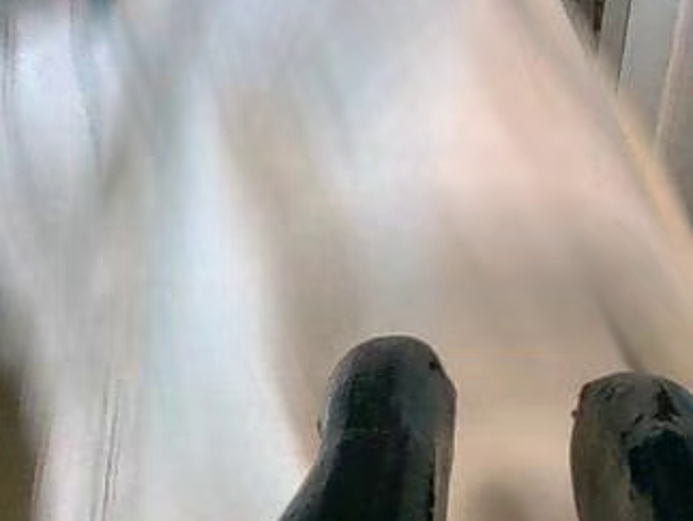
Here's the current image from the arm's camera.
Measured from the camera, the surface at (425, 389) is 8.7 centimetres away.
The real-world distance between the surface at (365, 378) and the surface at (638, 384) is approximately 2.8 centimetres.
Along the depth axis, the surface at (365, 378) lies beyond the surface at (687, 496) by 2.0 centimetres.
In camera coordinates, the surface at (683, 425) has a depth of 7.6 centimetres.
